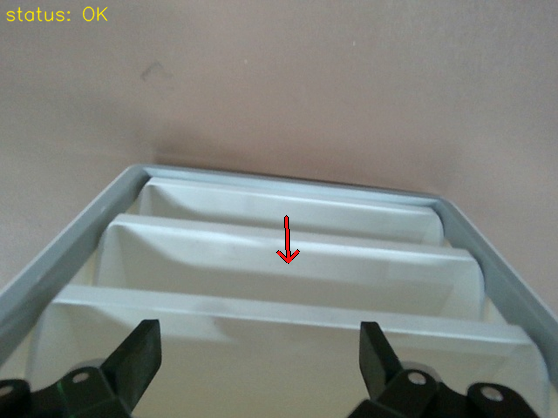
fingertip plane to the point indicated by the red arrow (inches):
3.0
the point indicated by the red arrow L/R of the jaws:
right
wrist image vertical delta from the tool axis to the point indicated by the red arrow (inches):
up: 0.8
